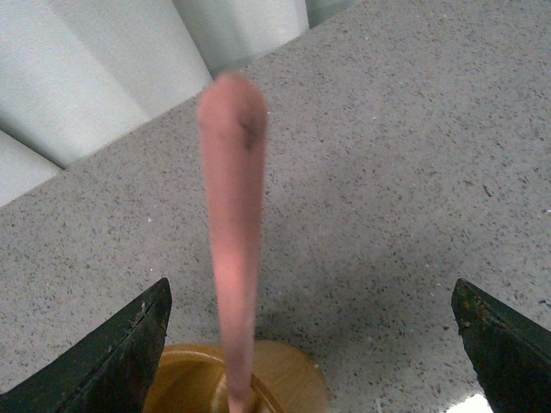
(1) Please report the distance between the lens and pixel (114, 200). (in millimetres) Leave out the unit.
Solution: 294
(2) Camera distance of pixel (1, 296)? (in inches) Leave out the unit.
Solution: 11
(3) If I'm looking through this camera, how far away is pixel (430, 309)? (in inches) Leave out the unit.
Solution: 9
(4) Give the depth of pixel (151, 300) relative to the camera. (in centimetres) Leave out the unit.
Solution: 9
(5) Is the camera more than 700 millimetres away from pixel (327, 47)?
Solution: no
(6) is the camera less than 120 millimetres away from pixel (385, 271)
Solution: no
